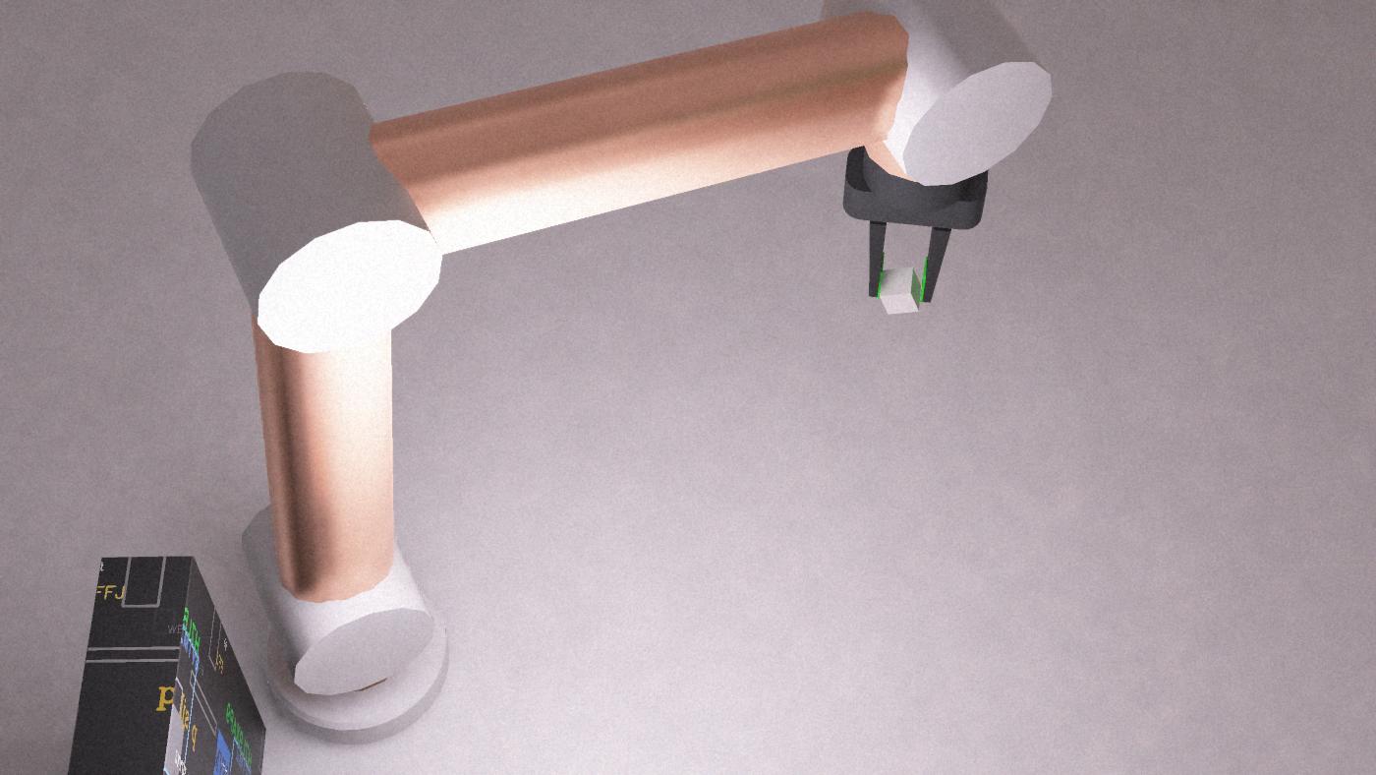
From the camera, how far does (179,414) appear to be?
65.95 inches

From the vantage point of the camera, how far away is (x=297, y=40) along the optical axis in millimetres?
1902

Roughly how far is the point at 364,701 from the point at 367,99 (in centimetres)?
62.0

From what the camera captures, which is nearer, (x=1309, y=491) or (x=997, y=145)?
(x=997, y=145)

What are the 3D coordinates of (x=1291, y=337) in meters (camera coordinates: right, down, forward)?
(0.517, -0.042, 1.725)

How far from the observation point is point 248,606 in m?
1.58

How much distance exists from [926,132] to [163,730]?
23.14 inches

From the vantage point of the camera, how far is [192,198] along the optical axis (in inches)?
70.82

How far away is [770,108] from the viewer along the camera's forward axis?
3.869 feet

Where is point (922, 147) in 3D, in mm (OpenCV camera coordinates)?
(143, -147, 1230)

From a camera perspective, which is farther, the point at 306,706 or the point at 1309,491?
the point at 1309,491

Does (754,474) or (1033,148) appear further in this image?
(1033,148)

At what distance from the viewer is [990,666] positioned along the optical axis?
61.26 inches

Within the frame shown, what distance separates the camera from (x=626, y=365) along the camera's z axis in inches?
67.12

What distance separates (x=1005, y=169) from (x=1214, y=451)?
13.04 inches

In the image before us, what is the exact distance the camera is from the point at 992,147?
1.27 m

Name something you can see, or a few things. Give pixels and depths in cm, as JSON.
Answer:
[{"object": "cube", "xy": [900, 290], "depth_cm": 146.3}]

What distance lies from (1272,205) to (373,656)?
90.5 centimetres
